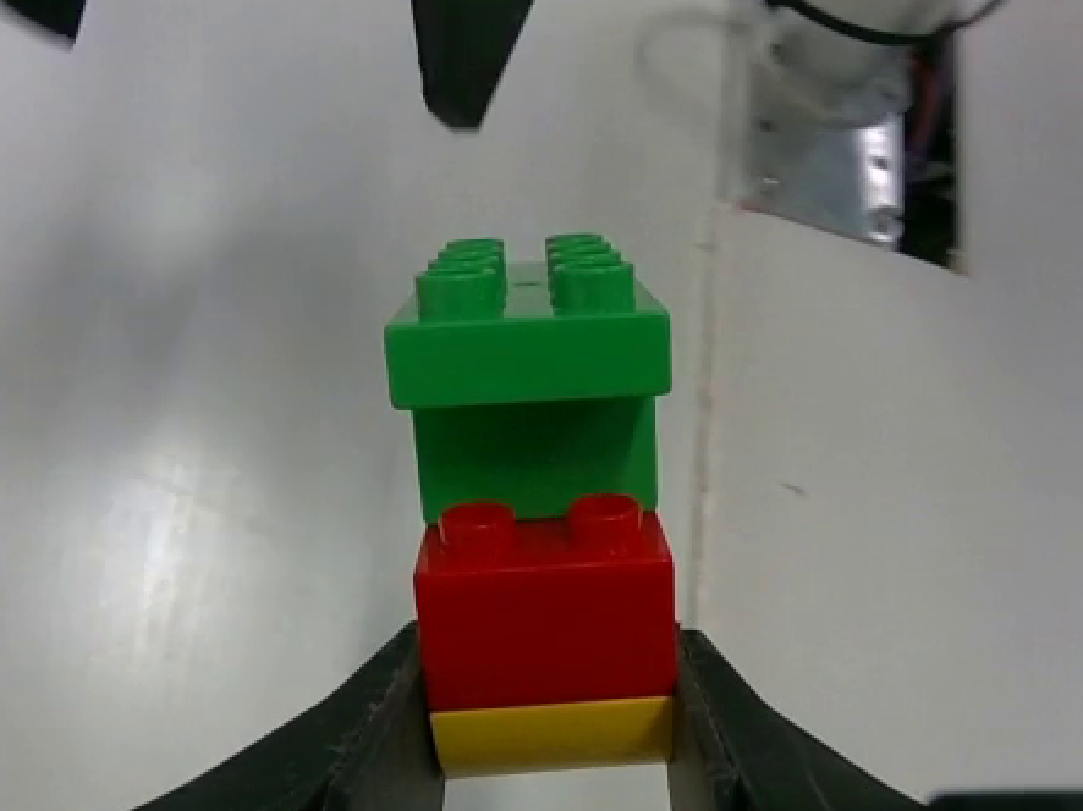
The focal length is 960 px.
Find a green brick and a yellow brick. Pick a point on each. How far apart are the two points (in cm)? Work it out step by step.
Green brick: pixel (531, 458), depth ≈ 12.8 cm
Yellow brick: pixel (590, 734), depth ≈ 12.6 cm
Gap across the image ≈ 3.7 cm
Depth gap = 12.8 - 12.6 = 0.2 cm
Straight-line distance = sqrt(gap across the image^2 + depth gap^2) = sqrt(3.7^2 + 0.2^2) = 3.7 cm
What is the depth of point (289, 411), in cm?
33.0
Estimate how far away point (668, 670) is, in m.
0.124
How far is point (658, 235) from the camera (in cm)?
39.7
